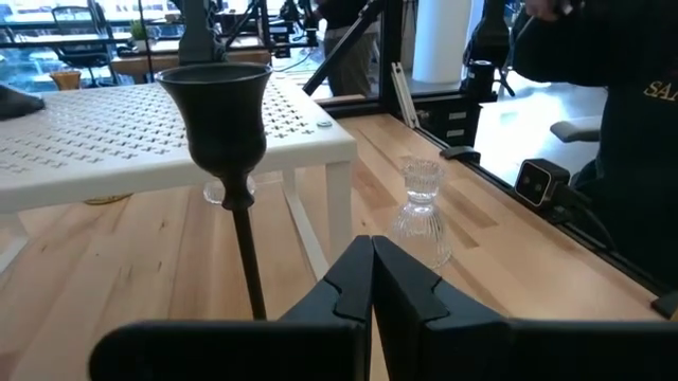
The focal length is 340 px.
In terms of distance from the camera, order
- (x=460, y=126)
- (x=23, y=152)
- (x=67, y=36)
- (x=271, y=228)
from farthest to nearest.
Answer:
(x=67, y=36), (x=460, y=126), (x=271, y=228), (x=23, y=152)

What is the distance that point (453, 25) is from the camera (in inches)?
138.19

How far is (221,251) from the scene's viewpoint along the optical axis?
0.384m

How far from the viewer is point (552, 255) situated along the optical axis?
358 mm

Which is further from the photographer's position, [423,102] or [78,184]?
[423,102]

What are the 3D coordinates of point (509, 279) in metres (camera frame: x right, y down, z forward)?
(0.161, 0.082, 0.328)

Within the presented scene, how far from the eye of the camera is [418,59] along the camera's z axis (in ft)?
12.299

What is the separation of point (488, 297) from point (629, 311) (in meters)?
0.115

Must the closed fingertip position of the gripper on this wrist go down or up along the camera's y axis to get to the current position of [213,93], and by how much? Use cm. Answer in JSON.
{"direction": "up", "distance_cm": 4.8}

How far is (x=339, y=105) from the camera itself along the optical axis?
2.744ft

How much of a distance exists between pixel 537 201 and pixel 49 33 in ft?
15.071

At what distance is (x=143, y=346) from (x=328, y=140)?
6.89 inches

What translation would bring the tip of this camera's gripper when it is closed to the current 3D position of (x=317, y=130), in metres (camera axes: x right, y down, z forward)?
(-0.025, -0.060, 0.107)

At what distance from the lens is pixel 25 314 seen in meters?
0.309

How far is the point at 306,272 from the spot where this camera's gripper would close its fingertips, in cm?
25.1

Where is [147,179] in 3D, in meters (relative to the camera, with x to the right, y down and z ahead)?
(-0.101, -0.008, 0.179)

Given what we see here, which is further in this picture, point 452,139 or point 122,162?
point 452,139

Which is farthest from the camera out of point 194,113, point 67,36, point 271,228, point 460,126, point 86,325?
point 67,36

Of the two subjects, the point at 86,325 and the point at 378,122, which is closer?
the point at 86,325

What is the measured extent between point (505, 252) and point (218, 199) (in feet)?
1.227

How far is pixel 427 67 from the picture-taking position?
3.764 meters

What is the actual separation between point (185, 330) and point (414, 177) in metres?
0.302

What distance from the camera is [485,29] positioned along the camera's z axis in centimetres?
83.0

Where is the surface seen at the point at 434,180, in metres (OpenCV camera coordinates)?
(0.087, -0.014, 0.319)

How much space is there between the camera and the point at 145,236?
41.2 centimetres

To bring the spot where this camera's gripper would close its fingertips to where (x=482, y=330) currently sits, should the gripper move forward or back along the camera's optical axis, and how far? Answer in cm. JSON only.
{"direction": "back", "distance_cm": 7.0}

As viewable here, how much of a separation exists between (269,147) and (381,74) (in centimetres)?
66.6
